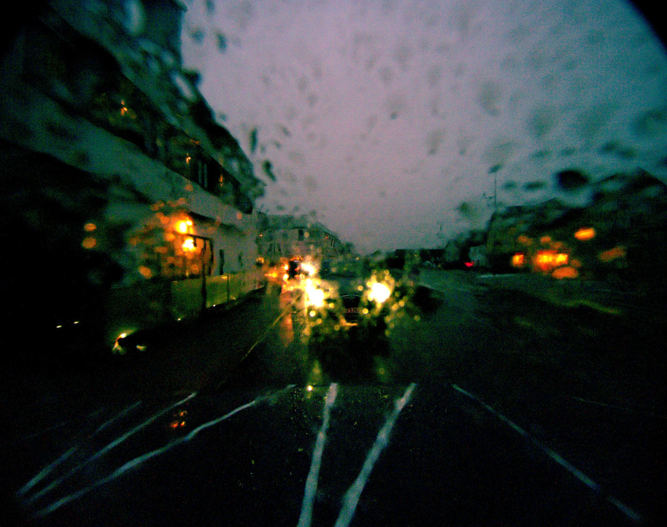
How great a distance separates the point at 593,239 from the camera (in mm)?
28337

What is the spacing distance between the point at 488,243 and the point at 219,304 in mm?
58569

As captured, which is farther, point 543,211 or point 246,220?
point 543,211

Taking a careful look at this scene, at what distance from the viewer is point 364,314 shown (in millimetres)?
4750

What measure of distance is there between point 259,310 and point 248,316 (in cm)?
81

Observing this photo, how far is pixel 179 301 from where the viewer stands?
16.2 feet

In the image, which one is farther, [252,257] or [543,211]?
[543,211]

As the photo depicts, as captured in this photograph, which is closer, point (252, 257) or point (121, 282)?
point (121, 282)

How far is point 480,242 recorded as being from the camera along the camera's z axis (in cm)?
5835

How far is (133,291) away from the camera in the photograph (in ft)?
21.0

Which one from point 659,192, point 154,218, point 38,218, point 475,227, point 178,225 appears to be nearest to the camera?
point 38,218

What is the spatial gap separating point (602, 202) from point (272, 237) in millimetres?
54379

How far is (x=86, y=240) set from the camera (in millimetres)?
5582

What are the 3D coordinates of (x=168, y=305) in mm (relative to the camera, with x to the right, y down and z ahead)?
(-3307, 792, 4668)

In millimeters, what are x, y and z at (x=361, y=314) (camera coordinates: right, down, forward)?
(534, 972, 4757)

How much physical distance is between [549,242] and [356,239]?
40.5 m

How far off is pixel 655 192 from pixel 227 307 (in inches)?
1811

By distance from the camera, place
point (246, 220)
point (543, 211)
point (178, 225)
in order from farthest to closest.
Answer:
point (543, 211), point (246, 220), point (178, 225)

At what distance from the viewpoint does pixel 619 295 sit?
342 inches

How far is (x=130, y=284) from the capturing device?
6.32 metres

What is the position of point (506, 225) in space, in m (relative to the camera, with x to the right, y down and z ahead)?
(32.35, -7.73, 44.27)

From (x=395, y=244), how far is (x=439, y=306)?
267 centimetres

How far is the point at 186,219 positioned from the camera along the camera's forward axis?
875cm
